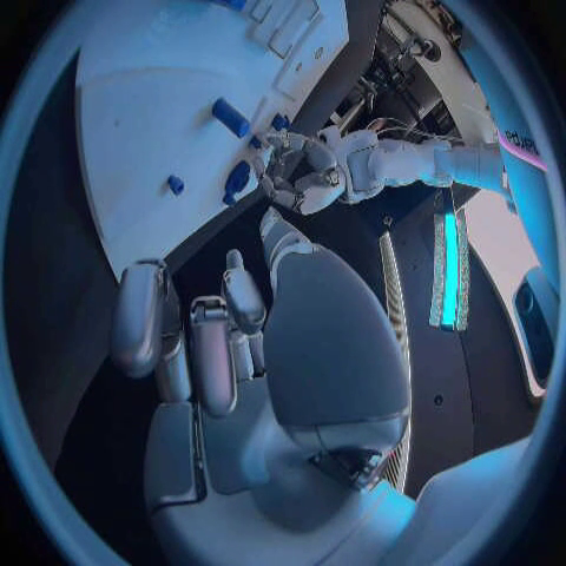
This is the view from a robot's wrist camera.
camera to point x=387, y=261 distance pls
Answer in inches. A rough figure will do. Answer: 97
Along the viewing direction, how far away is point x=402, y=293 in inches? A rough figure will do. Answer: 73
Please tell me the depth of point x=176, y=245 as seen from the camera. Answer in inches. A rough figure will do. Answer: 10
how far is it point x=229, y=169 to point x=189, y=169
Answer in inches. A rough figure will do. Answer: 4
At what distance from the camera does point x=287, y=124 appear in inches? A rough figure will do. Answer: 10
